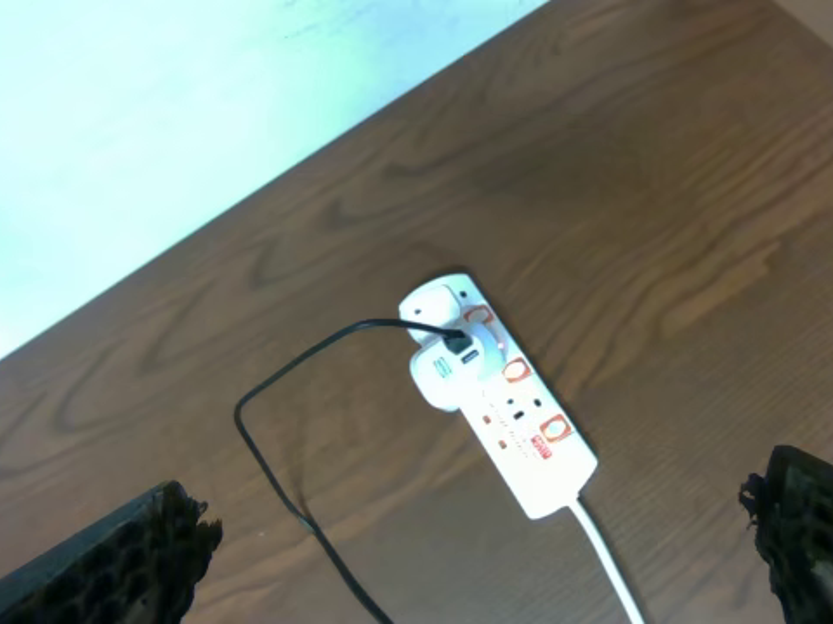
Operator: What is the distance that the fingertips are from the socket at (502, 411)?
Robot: 343mm.
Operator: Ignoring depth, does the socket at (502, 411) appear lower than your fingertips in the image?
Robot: No.
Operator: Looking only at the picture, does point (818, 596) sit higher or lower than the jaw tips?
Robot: Lower.
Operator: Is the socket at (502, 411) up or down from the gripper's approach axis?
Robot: Down.
